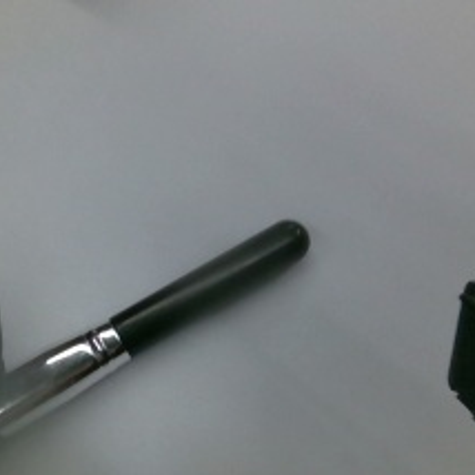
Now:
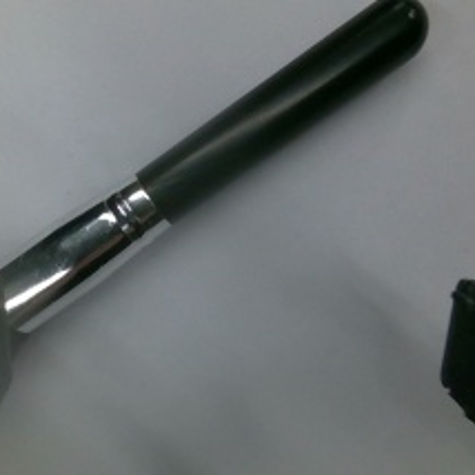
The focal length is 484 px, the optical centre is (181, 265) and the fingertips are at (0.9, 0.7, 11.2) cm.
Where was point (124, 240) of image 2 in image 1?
[94, 364]
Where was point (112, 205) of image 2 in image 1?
[89, 338]
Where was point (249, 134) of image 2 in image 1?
[194, 295]
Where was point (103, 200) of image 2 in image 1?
[82, 334]
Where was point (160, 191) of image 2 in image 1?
[126, 330]
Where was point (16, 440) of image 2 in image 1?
out of view
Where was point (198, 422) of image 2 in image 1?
out of view
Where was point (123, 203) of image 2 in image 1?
[97, 337]
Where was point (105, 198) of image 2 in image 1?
[84, 333]
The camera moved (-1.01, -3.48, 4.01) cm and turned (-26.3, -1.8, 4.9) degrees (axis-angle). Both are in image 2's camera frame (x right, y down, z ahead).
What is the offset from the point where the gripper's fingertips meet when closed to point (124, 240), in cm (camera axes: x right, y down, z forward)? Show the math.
Same point in image 1: (94, 364)
Lens distortion: small
With the camera's turn undone = (94, 364) rotated by (26.3, 1.8, -4.9) degrees = (108, 145)
Disparity in y = 145 − 240 = -95 px
Pixels from centre = 145 − 265 = -120 px
Depth = (focal length × move down − pixels from centre × move ahead) / disparity = (484 × (-3.48) − (-120) × 4.01) / (-95) = (-1684.32 − (-481.2)) / (-95) = -1203.12 / (-95) = 12.7 cm
Right of the camera = (x − centre x) × depth / focal length = (124 − 181) × 12.7 / 484 = -1.5 cm
Down from the camera = (y − centre y) × depth / focal length = (240 − 265) × 12.7 / 484 = -0.7 cm
From the fingertips = (right, down, depth) − fingertips = (-1.5, -0.7, 12.7) − (0.9, 0.7, 11.2) = (-2.4, -1.4, 1.5) cm
Would closing now pinch that exact spot? no
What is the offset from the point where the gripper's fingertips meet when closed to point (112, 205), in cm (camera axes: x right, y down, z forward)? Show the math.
Same point in image 1: (89, 338)
Lens distortion: small
With the camera's turn undone = (89, 338) rotated by (26.3, 1.8, -4.9) degrees = (99, 118)
Disparity in y = 118 − 205 = -87 px
Pixels from centre = 118 − 265 = -147 px
Depth = (focal length × move down − pixels from centre × move ahead) / disparity = (484 × (-3.48) − (-147) × 4.01) / (-87) = (-1684.32 − (-589.47)) / (-87) = -1094.85 / (-87) = 12.6 cm
Right of the camera = (x − centre x) × depth / focal length = (112 − 181) × 12.6 / 484 = -1.8 cm
Down from the camera = (y − centre y) × depth / focal length = (205 − 265) × 12.6 / 484 = -1.6 cm
From the fingertips = (right, down, depth) − fingertips = (-1.8, -1.6, 12.6) − (0.9, 0.7, 11.2) = (-2.7, -2.3, 1.4) cm
Would closing now pinch that exact spot? no
